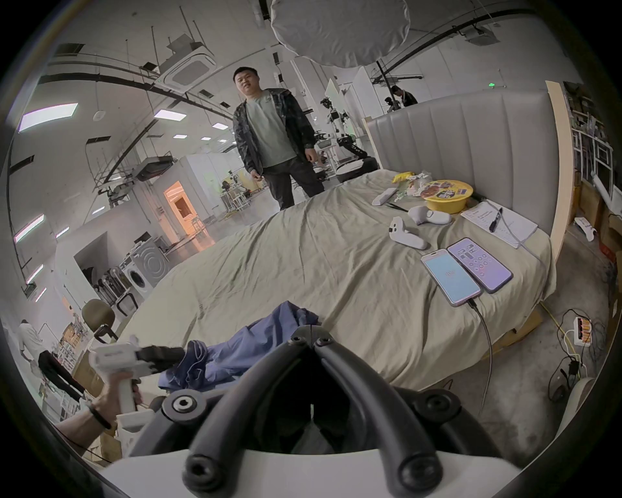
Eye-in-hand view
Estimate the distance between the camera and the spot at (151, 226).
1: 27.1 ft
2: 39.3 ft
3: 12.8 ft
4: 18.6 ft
4
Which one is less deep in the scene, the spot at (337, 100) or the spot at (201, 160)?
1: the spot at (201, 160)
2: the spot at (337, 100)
2
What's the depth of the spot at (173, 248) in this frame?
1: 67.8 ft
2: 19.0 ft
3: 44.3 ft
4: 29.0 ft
2
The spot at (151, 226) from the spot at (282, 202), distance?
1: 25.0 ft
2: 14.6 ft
1
